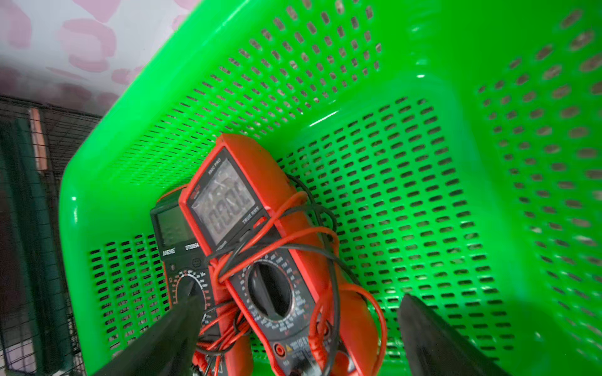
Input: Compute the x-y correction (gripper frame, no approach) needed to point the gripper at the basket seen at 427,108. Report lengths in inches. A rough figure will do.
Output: To center the basket seen at 427,108 on the tool axis, the gripper moves 3 in right and 3 in up.
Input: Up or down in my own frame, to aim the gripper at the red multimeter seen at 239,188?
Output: In the gripper's own frame, the vertical direction toward the red multimeter seen at 239,188 is up.
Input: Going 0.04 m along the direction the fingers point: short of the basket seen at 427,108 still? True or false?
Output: true
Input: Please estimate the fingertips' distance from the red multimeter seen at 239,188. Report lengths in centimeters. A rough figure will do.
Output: Around 8 cm to the red multimeter seen at 239,188.
